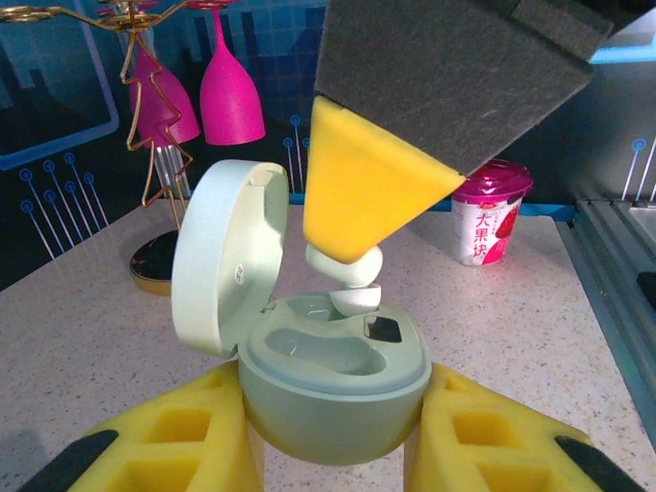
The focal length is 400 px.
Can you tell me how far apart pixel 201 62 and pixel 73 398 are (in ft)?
1.850

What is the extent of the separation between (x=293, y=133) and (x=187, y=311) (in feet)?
2.191

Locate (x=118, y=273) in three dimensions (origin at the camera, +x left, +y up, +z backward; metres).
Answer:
(0.284, -0.038, -0.538)

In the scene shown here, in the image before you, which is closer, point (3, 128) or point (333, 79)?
point (333, 79)

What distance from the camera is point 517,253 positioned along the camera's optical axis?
0.498 meters

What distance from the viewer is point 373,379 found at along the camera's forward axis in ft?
0.223

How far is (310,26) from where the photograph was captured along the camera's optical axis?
609 mm

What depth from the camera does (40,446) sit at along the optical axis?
0.312 m

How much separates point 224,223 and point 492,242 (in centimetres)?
44.8

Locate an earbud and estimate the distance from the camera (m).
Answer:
(345, 274), 0.105 m

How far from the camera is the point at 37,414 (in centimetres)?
33.9

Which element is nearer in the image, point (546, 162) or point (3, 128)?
point (3, 128)

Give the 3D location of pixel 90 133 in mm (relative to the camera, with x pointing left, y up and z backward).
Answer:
(383, 180, -638)

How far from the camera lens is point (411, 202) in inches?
3.34

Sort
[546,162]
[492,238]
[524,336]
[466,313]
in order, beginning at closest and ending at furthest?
[524,336]
[466,313]
[492,238]
[546,162]

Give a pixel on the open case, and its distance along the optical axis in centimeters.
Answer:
(333, 384), 6.5 centimeters

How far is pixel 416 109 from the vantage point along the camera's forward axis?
0.077 metres

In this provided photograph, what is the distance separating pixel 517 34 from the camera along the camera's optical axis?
0.213ft

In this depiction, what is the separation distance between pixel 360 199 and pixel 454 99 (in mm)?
28
